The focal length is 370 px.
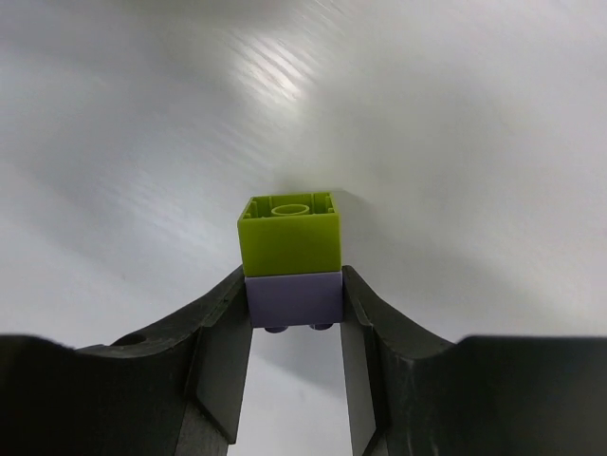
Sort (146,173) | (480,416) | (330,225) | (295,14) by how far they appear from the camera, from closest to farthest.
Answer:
(480,416) < (330,225) < (295,14) < (146,173)

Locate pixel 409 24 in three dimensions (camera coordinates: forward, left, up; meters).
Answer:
(0.137, -0.036, 0.075)

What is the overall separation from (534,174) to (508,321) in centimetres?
6.9

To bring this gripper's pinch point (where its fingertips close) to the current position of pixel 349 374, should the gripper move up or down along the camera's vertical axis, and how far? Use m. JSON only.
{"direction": "down", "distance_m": 0.023}

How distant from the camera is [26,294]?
184 millimetres

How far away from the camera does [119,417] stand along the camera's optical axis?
5.1 cm

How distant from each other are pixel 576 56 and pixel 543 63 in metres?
0.011

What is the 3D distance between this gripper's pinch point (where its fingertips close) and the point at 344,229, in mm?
30

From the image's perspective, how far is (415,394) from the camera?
4.9 cm

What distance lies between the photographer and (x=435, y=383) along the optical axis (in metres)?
0.042

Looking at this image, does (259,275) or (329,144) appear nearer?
(259,275)

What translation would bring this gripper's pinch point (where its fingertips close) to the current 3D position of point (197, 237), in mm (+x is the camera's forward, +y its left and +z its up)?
(19, 46, 14)

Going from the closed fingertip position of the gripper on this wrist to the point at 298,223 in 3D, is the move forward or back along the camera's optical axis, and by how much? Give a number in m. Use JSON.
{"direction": "back", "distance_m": 0.036}

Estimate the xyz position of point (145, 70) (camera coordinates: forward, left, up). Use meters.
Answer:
(0.147, 0.066, 0.062)

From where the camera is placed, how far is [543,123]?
14.5 centimetres

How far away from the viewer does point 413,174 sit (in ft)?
0.506

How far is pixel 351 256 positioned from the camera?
0.167 metres

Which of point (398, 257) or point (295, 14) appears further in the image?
point (398, 257)

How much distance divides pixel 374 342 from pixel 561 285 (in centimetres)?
13.5

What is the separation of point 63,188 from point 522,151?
197mm

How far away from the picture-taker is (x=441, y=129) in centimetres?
14.8

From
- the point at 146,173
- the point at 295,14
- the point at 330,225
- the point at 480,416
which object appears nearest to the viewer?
the point at 480,416

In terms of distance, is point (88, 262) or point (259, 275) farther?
point (88, 262)

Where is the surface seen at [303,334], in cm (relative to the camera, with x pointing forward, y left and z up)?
(18.1, 0.4, -5.3)

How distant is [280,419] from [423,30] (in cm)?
19.6

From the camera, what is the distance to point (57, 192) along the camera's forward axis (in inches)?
6.52

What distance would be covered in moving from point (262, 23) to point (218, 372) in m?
0.123
